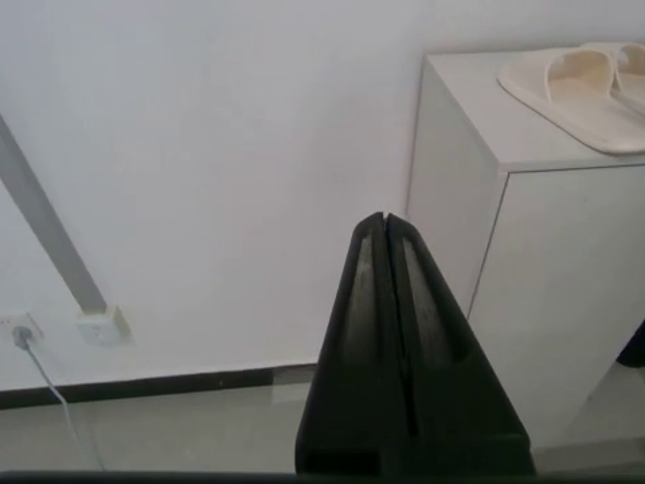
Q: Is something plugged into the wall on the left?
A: Yes, a plug with a cable is in the wall socket on the left.
Q: I'd like to know which is nearer the camera: the white cabinet at [458, 175] or pixel [226, 455].
A: The white cabinet at [458, 175] is nearer.
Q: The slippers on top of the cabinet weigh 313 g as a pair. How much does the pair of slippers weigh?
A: The pair of slippers weighs 313 g.
Q: Please estimate how far pixel [34, 54] lies from the white cabinet at [458, 175].
A: They're about 46.7 cm apart.
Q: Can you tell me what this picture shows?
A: A black two-fingered gripper points into a room with a plain white wall, a white cabinet with cream slippers on top, and a plug with a cable in a wall socket.
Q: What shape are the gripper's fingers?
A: They are long and tapered, narrowing towards the tips.
